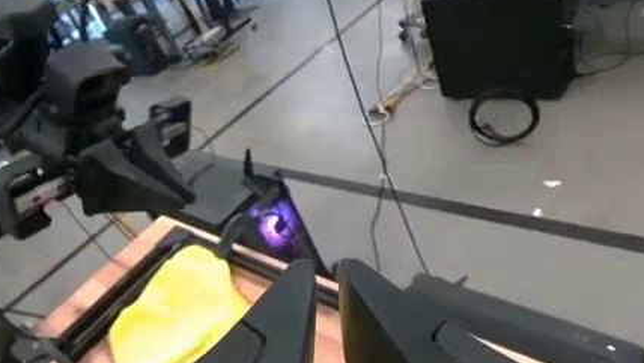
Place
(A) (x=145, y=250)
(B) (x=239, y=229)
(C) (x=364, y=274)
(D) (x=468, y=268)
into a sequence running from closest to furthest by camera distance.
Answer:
(C) (x=364, y=274) → (B) (x=239, y=229) → (A) (x=145, y=250) → (D) (x=468, y=268)

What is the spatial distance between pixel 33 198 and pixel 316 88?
3203 mm

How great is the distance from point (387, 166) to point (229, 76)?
2.238m

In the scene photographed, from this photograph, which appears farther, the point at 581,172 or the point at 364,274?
the point at 581,172

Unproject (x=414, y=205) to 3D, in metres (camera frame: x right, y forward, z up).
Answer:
(0.397, 2.170, -0.106)

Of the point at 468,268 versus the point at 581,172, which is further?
the point at 581,172

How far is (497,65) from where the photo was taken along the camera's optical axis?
2.505 metres

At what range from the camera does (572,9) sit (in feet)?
7.865

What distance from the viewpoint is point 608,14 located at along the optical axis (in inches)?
113.07

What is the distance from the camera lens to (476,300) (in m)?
1.059

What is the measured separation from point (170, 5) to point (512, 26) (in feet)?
12.065

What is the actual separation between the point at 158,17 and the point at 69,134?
4914mm

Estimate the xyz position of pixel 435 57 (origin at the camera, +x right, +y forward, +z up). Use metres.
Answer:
(0.592, 2.650, 0.649)

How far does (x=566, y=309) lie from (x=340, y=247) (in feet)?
2.874

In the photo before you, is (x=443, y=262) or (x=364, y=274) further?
(x=443, y=262)

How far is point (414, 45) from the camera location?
3474 mm

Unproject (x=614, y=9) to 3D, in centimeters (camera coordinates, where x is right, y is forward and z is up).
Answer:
(163.3, 288.0, 96.0)

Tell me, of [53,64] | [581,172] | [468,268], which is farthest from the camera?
[581,172]

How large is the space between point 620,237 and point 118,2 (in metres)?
4.734

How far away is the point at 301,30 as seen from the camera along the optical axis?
14.827 feet

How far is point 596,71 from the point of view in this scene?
2.549 m

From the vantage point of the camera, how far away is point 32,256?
9.550 feet

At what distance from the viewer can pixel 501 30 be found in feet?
7.811
